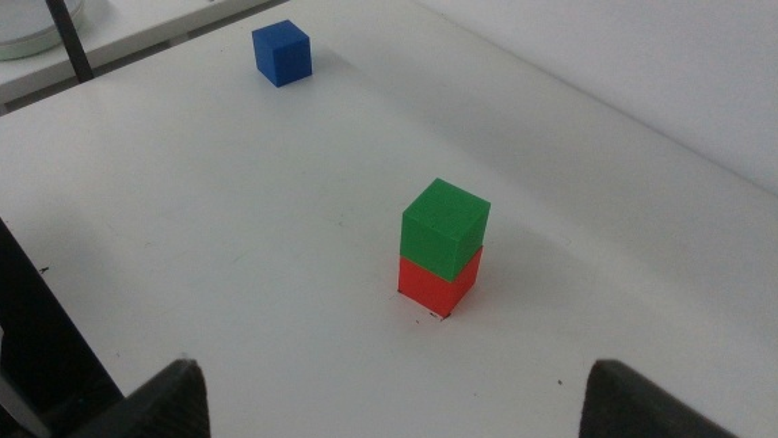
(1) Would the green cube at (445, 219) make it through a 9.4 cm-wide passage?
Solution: yes
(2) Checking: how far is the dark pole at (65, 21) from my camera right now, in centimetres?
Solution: I'd estimate 69.4 cm.
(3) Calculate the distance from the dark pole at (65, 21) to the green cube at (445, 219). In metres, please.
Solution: 0.514 m or so.
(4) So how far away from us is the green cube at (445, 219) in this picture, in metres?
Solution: Close to 0.459 m.
